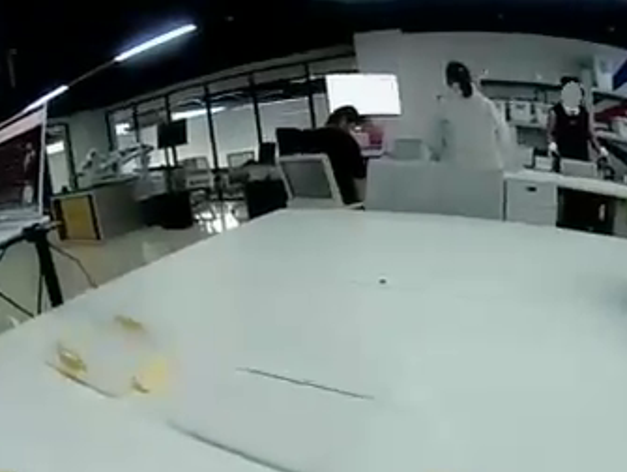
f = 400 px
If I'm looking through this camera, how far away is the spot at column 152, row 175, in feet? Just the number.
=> 16.4
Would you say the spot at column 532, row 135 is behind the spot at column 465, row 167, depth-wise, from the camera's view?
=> yep
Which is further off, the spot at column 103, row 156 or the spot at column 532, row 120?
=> spot at column 103, row 156
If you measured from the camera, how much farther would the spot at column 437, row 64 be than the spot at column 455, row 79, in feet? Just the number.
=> 7.6
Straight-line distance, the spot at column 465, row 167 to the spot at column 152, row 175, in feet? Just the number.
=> 15.4
